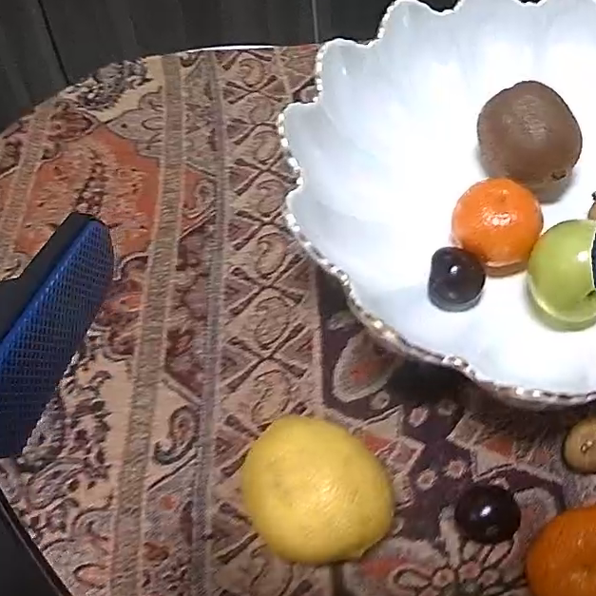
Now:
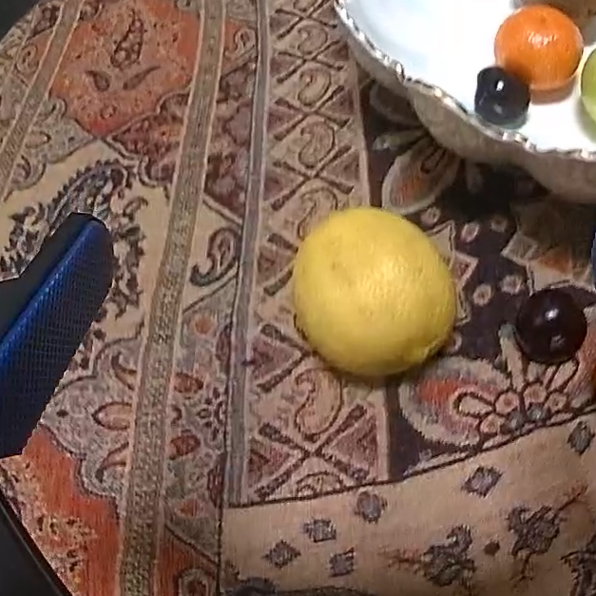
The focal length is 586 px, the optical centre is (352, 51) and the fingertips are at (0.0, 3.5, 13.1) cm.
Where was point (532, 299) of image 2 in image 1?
[470, 493]
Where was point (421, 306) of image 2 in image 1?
[357, 522]
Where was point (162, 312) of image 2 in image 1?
[128, 487]
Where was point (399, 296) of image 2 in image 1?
[336, 514]
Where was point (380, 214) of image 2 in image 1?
[323, 423]
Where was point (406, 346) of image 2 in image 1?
[343, 550]
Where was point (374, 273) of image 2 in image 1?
[312, 496]
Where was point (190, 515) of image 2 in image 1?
out of view
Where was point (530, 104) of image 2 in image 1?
[486, 281]
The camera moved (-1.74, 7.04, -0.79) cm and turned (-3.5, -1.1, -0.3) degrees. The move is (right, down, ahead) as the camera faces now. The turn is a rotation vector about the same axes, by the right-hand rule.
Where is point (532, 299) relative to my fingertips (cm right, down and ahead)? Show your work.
Match in image 1: (470, 493)
Lens distortion: too large to triangulate
Estimated depth ≈ 19.0 cm
Right of the camera ≈ 6.4 cm
Down from the camera ≈ 8.9 cm
Offset = (right, down, depth) - fingertips = (6.4, 8.9, 19.0) - (0.0, 3.5, 13.1) = (6.4, 5.4, 5.9) cm
Would the fingertips close on that exact spot? no
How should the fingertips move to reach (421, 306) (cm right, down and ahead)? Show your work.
Match in image 1: (357, 522)
Lens distortion: too large to triangulate
Estimated depth ≈ 16.6 cm
Right of the camera ≈ 2.1 cm
Down from the camera ≈ 7.8 cm
Offset = (right, down, depth) - fingertips = (2.1, 7.8, 16.6) - (0.0, 3.5, 13.1) = (2.1, 4.3, 3.5) cm
Would the fingertips close on that exact spot? no
